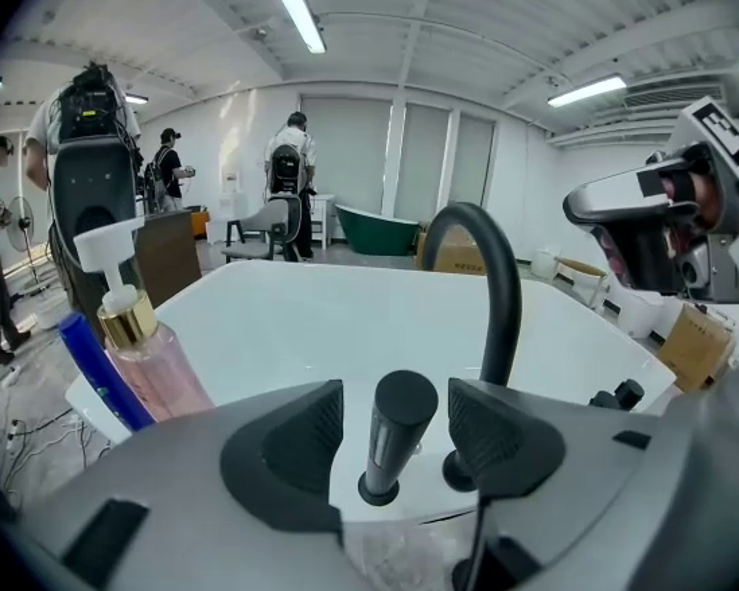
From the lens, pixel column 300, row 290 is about 74.9 cm away.
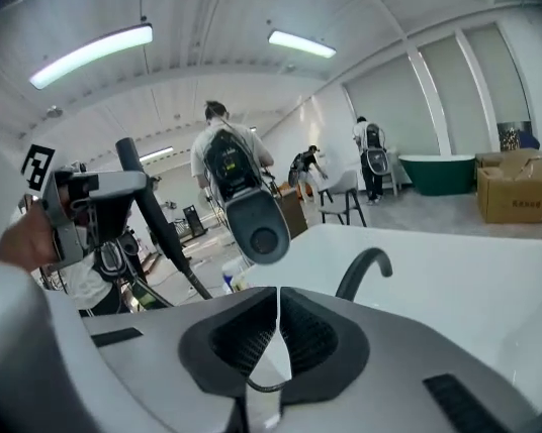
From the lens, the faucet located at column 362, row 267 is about 18.5 cm away.
